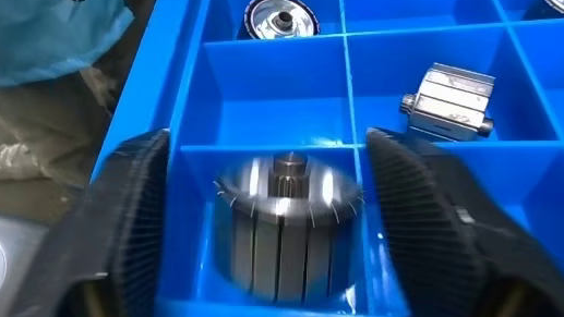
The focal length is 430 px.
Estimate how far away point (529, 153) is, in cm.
11.9
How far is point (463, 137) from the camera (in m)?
0.135
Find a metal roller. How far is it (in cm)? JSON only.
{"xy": [287, 208], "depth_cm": 9.4}
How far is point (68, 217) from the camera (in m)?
0.069
